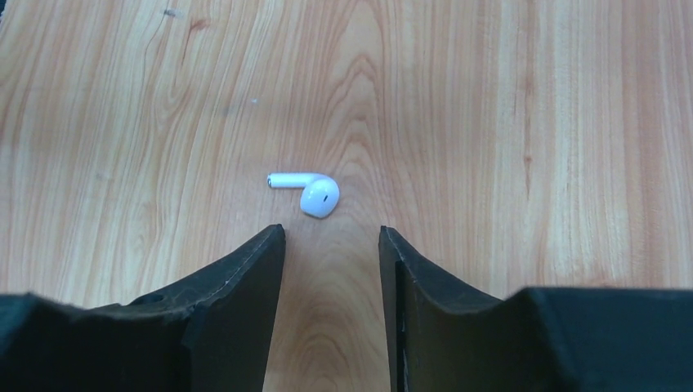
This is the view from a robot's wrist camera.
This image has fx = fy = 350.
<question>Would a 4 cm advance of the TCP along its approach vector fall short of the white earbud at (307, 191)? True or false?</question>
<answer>False</answer>
